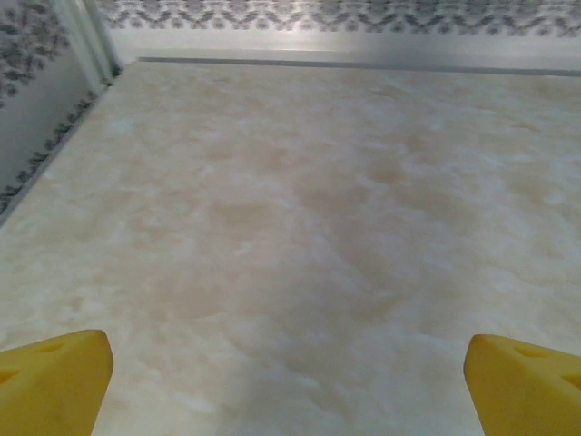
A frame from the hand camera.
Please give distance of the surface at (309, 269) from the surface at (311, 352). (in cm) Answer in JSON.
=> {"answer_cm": 7}
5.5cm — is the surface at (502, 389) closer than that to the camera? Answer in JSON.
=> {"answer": false}
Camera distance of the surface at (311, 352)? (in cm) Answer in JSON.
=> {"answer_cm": 24}
